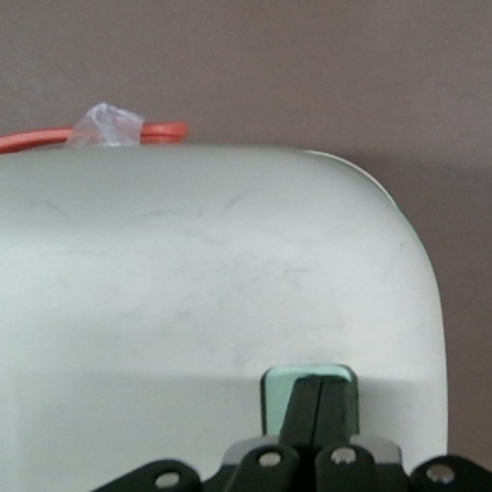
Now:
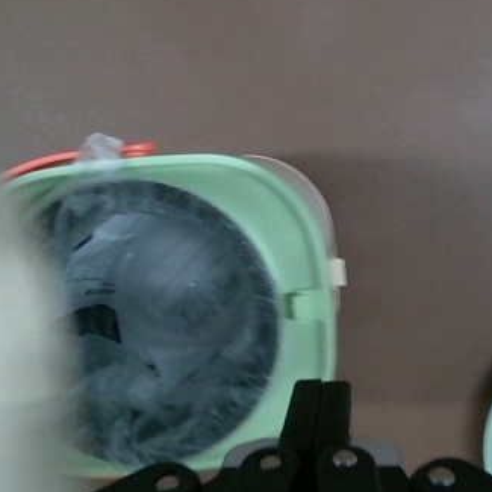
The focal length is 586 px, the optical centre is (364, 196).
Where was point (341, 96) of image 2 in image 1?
[430, 80]
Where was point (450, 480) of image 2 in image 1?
on the gripper
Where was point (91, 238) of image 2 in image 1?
moved
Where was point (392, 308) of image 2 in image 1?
[477, 364]
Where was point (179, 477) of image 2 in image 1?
on the gripper
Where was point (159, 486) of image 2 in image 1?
on the gripper
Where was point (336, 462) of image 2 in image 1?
on the gripper
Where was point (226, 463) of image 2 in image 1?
on the gripper
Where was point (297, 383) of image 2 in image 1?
on the gripper
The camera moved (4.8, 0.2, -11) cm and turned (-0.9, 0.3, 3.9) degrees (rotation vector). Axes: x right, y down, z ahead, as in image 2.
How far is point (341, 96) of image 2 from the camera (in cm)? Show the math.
Same point in image 1: (430, 80)
Lens distortion: small
Without the rotation = (430, 80) rotated by (0.9, -0.3, -3.9) degrees = (419, 66)
Shift in x = 419 − 341 = 78 px
Pixels from centre = 419 − 364 = 55 px
Depth = (focal length × move right − pixels from centre × move ahead) / shift = (586 × 4.8 − 55 × (-11)) / 78 = (2812.8 − (-605)) / 78 = 3417.8 / 78 = 43.8 cm
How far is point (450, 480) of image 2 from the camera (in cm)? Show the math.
Same point in image 1: it moves with the camera, so can't triangulate
Depth ≈ 9.9 cm
